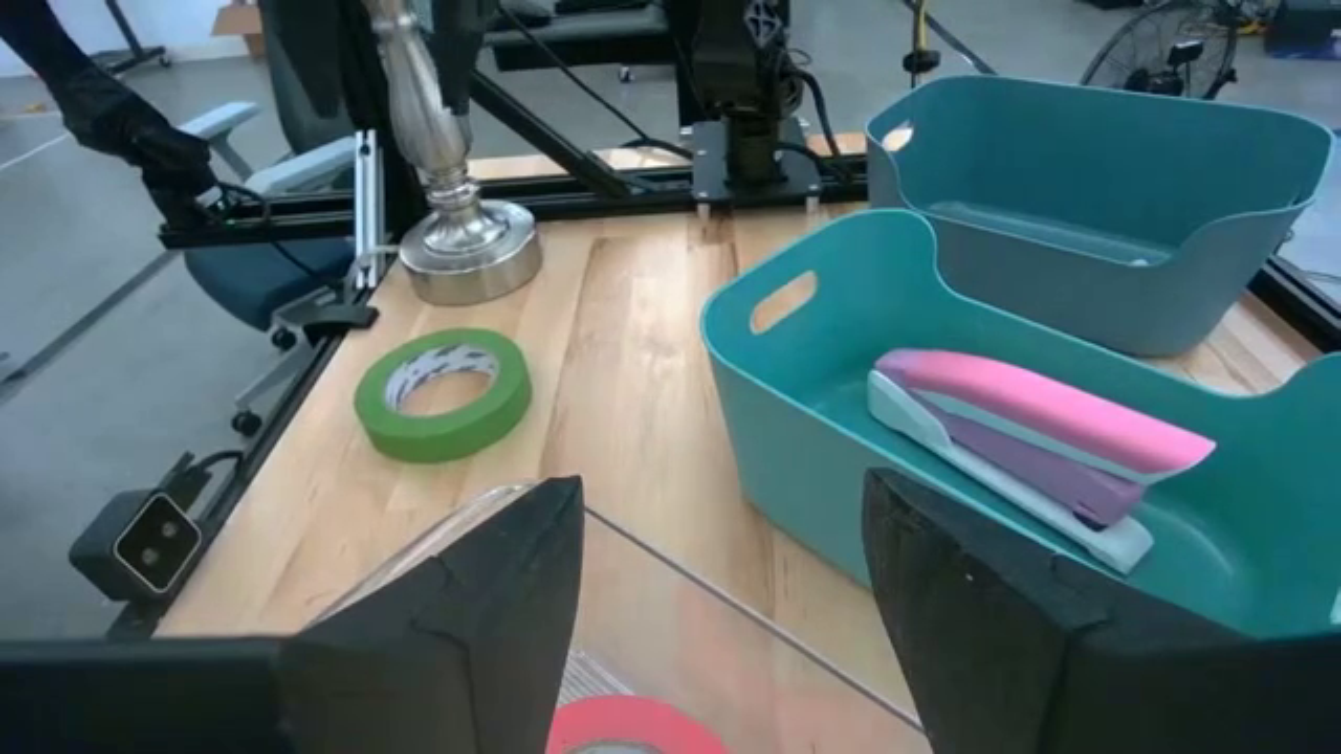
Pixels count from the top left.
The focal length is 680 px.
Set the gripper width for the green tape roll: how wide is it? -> 113 millimeters
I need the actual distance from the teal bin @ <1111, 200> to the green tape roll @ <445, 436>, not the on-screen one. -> 557 millimeters
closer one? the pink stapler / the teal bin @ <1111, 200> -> The pink stapler
